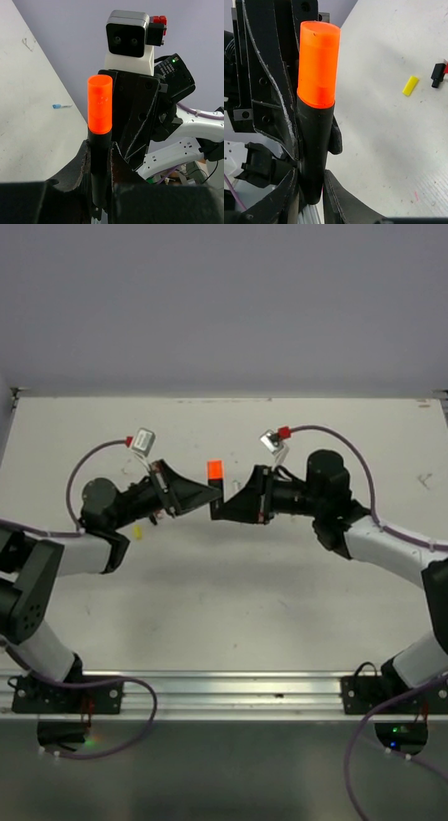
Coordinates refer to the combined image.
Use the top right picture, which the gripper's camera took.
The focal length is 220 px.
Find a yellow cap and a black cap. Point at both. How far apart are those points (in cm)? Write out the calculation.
Yellow cap: pixel (410, 85), depth ≈ 34.1 cm
Black cap: pixel (438, 74), depth ≈ 29.9 cm
Difference across the image ≈ 2.0 cm
Depth difference = 34.1 - 29.9 = 4.2 cm
Distance = sqrt(difference across the image^2 + depth difference^2) = sqrt(2.0^2 + 4.2^2) = 4.7 cm
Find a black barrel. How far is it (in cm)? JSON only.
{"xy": [314, 148], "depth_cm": 11.3}
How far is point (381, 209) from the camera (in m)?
0.33
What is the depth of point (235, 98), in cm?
27.6
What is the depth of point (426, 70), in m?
0.33
